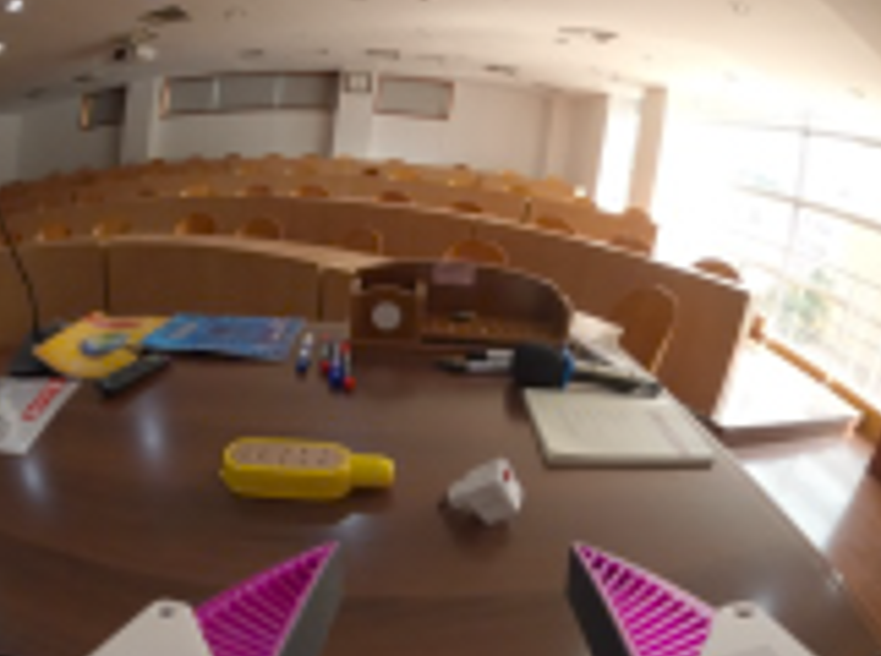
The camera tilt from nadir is 71°.
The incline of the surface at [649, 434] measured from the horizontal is 2°.
